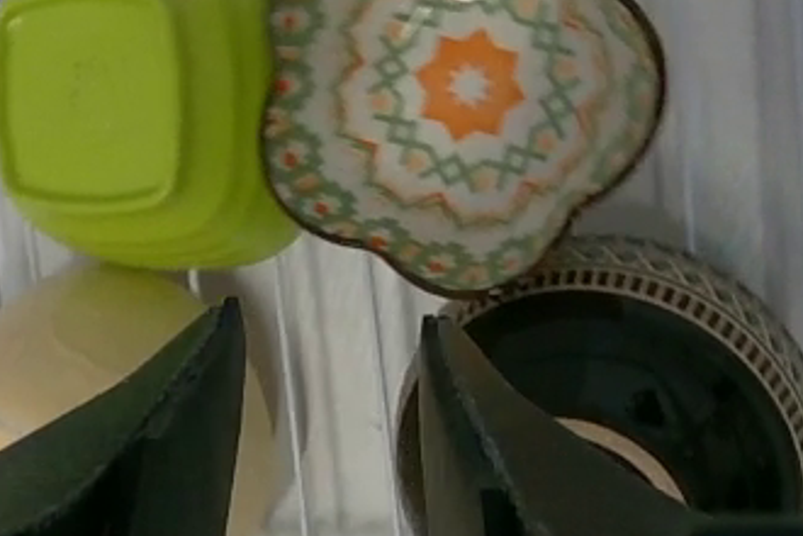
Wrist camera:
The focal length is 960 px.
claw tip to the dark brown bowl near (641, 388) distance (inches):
4
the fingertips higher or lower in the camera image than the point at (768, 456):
higher
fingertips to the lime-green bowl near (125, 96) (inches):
5
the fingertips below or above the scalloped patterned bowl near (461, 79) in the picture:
below
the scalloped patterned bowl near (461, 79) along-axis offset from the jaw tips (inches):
3
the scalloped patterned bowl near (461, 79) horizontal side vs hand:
right
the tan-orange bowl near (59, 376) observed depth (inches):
10
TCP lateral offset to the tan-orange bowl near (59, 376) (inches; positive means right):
-3
